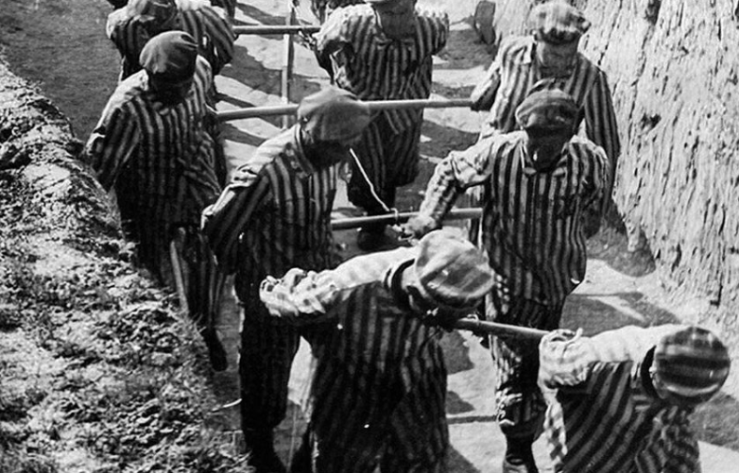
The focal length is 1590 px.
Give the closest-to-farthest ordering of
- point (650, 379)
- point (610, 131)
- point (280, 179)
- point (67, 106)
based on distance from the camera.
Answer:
point (650, 379)
point (280, 179)
point (610, 131)
point (67, 106)

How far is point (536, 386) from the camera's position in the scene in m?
7.45

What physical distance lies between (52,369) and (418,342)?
1.47 m

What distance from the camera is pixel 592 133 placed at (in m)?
8.27

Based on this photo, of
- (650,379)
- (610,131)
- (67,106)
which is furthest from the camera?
(67,106)

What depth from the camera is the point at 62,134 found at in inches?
328

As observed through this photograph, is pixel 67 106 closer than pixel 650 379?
No

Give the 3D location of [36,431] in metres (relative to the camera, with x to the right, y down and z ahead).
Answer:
(-1.24, 0.73, 5.90)

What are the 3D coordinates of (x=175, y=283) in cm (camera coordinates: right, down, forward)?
(-102, 25, 832)

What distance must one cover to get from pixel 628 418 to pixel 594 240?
179 inches

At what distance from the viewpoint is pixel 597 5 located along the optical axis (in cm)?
1087

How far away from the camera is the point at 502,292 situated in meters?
7.47

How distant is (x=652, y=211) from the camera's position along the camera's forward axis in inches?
387

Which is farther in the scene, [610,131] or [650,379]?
[610,131]

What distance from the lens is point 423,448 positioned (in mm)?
6205

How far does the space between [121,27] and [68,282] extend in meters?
2.89

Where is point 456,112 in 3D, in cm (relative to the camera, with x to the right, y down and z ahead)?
(67, -95, 1224)

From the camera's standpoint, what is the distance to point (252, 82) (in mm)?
12829

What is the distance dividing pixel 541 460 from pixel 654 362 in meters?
2.36

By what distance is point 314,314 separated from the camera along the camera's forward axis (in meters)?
6.06

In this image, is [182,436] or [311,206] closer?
[182,436]

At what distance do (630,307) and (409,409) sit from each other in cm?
359

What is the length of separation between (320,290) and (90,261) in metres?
1.55
